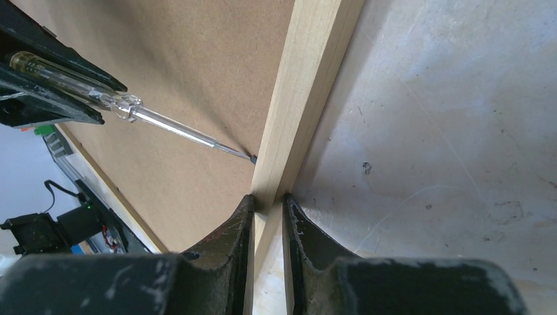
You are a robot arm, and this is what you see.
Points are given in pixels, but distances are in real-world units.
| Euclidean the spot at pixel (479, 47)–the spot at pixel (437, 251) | 7.2 cm. |
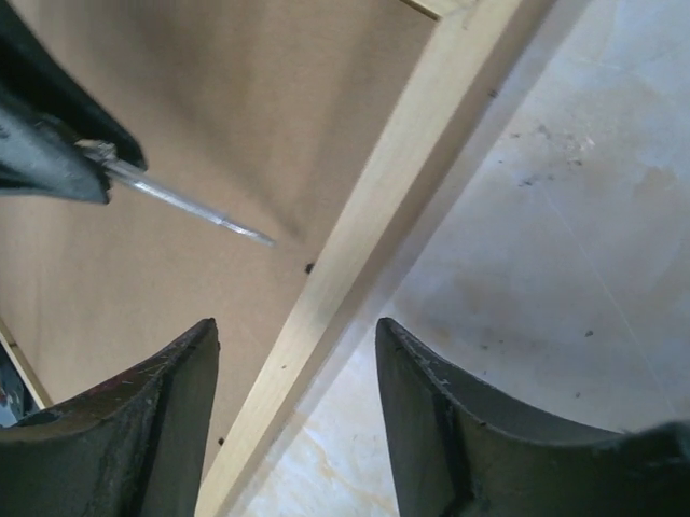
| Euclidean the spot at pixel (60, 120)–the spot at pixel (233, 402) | 14.1 cm. |
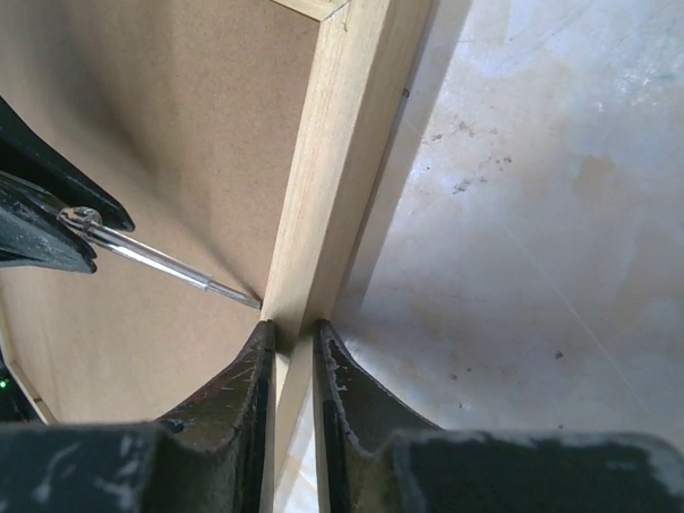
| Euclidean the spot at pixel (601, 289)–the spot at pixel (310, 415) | 10.7 cm. |
